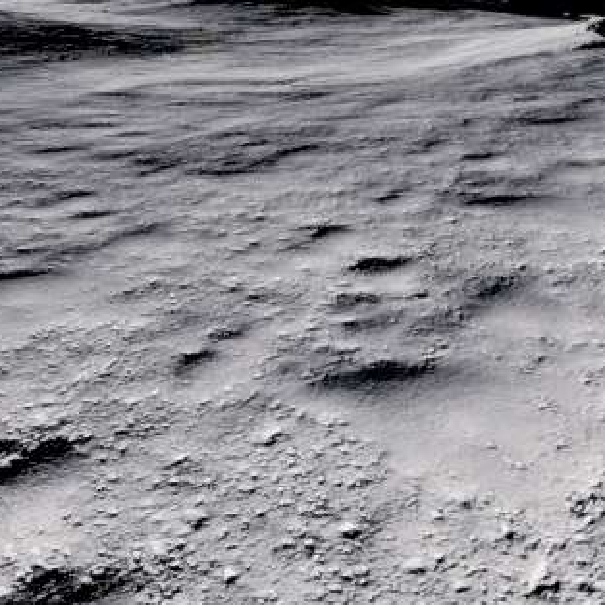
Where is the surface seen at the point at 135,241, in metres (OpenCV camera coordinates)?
(-1.96, -0.74, 7.10)

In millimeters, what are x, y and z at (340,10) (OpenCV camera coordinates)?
(2282, -17592, 34641)

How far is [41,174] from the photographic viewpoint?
9.89 metres

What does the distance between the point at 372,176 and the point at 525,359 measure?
4876 mm

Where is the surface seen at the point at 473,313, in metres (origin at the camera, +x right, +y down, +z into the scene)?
(1.40, 0.04, 5.33)

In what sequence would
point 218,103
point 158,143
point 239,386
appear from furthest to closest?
point 218,103, point 158,143, point 239,386

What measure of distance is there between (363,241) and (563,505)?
376 centimetres

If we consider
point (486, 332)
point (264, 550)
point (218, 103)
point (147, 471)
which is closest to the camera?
point (264, 550)

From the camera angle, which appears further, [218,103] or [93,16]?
[93,16]

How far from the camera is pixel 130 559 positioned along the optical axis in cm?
326

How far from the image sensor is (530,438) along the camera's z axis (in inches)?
156

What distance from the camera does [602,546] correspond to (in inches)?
128

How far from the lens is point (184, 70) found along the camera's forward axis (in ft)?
61.9

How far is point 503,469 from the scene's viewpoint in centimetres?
374

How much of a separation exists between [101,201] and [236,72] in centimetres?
1170

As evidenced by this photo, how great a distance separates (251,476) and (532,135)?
8.48 metres

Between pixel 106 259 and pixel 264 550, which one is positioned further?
pixel 106 259

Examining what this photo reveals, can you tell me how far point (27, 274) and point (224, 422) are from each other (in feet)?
11.2

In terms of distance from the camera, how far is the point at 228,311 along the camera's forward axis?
5.52m

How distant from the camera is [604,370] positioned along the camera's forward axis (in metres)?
4.55

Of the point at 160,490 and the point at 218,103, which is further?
the point at 218,103

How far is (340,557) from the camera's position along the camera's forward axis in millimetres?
3239

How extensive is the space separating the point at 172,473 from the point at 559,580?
2.02 meters
